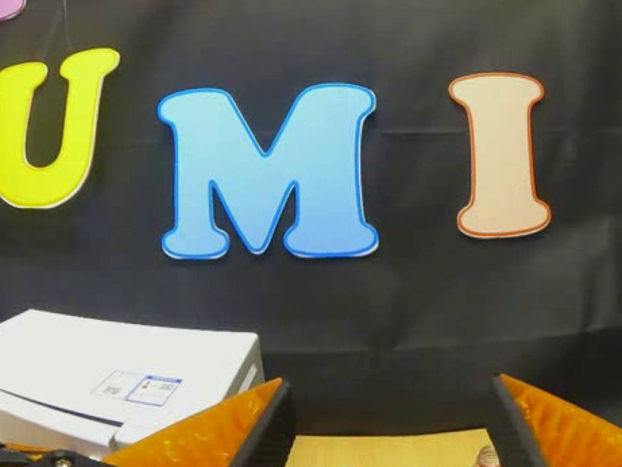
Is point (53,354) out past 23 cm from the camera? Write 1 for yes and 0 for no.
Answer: 1
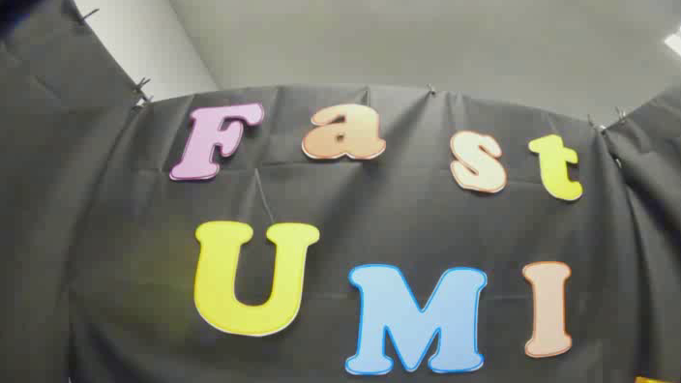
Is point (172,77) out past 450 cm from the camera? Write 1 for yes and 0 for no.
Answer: 0
